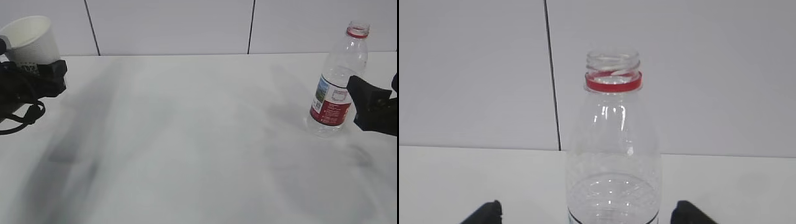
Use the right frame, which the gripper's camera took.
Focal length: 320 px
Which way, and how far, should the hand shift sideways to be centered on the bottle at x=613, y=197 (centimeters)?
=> 1.8 cm right.
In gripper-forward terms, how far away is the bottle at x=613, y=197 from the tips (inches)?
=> 2.4 in ahead.
